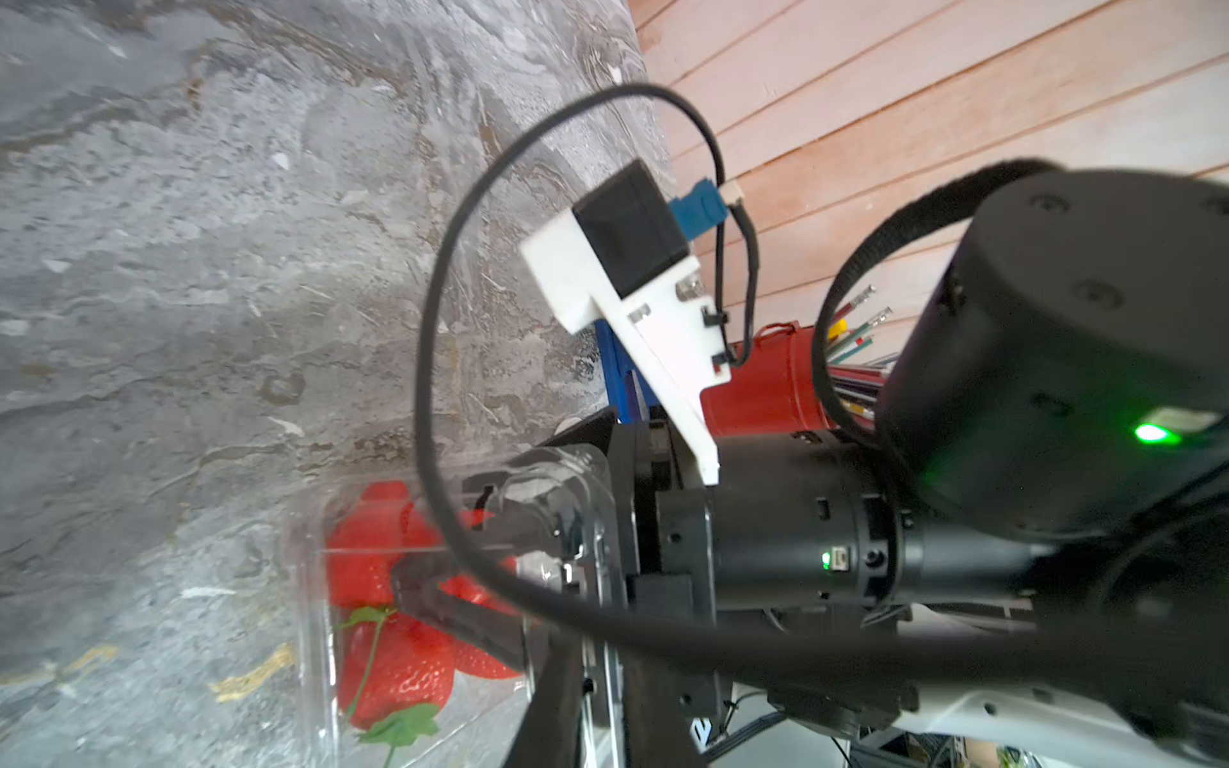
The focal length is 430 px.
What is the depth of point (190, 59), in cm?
15.1
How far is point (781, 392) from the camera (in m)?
0.370
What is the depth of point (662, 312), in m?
0.132
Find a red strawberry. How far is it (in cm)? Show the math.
Location: (416, 657)
Edges: (382, 626), (405, 708)
Apparent span = sqrt((405 - 382)^2 + (708 - 626)^2) = 85 px
True span: about 2.9 cm
Distance from the camera = focal length * true span / apparent span = 430 * 2.9 / 85 = 14.7 cm
